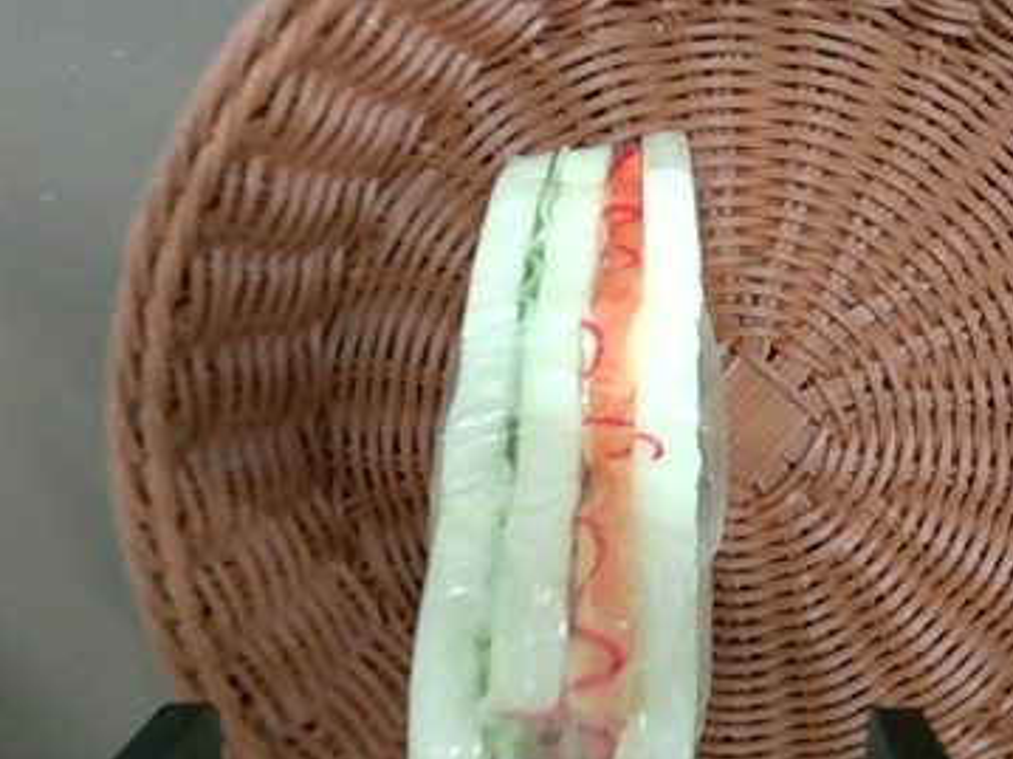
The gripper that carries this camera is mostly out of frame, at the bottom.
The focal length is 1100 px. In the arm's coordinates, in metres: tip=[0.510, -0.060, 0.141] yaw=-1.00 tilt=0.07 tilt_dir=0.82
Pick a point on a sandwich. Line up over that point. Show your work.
Sandwich: at (568, 500)
Where the gripper would land: (561, 683)
Error right in the picture ~ 0.001 m
Error up in the picture ~ 0.027 m
Picture right, in the arm's axes = (cos(yaw), sin(yaw)) = (cos(-1.00), sin(-1.00)) = (0.540, -0.841)
Picture up, in the arm's axes = (-sin(yaw), cos(yaw)) = (0.841, 0.540)
Move = error right * picture right + error up * picture up = 0.001 * (0.540, -0.841) + 0.027 * (0.841, 0.540) = (0.023, 0.014) m
Goal = tip + move = (0.510, -0.060) + (0.023, 0.014) = (0.533, -0.046) m
Distance to move = sqrt(0.023**2 + 0.014**2) = 0.027 m
Already lined up (within 0.02 m)? 0.027 >= 0.02, so no
